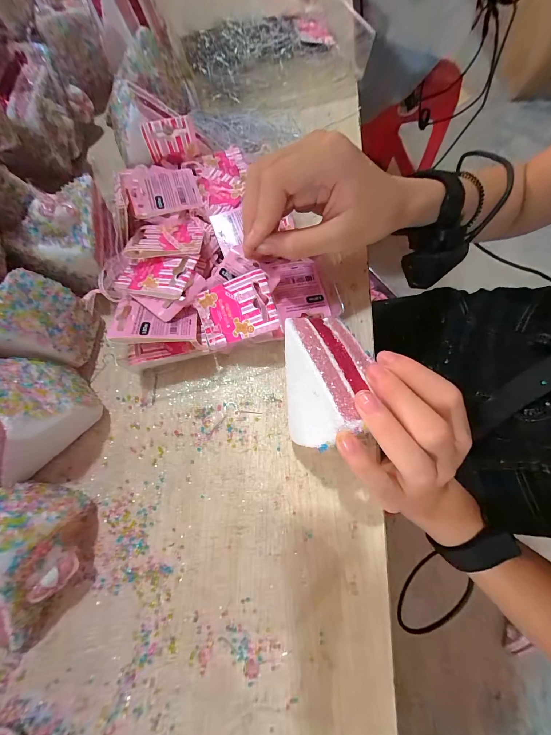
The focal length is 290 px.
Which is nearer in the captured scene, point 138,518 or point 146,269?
point 138,518

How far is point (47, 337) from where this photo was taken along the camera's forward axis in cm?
20.4

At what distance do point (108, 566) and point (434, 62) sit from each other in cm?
103.7

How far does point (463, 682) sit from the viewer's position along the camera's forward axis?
0.76m

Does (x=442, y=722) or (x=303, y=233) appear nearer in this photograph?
(x=303, y=233)

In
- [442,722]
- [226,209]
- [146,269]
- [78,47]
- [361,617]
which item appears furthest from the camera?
[442,722]

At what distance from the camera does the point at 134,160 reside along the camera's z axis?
0.27 meters

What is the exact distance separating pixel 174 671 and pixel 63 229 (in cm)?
30.8

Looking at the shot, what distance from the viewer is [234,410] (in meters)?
0.23

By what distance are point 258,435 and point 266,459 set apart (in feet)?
0.06

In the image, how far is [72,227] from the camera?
0.724ft

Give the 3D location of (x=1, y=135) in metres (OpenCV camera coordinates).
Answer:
(-0.203, -0.171, 0.215)

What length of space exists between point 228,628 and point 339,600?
7.4cm

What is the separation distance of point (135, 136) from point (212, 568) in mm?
351

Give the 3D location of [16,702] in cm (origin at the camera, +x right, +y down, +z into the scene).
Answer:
(-15.5, 20.0, 17.4)

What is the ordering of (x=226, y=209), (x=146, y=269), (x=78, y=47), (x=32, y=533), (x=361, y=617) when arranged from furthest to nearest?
(x=78, y=47) → (x=226, y=209) → (x=146, y=269) → (x=361, y=617) → (x=32, y=533)

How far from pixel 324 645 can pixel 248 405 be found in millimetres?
161

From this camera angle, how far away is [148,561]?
19.7 centimetres

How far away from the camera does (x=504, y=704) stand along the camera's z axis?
74.1cm

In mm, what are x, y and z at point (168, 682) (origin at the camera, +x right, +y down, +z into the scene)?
(-65, 192, 177)

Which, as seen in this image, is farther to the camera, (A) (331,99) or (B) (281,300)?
(A) (331,99)

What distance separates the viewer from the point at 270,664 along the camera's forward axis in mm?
180

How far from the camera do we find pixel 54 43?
0.931 ft
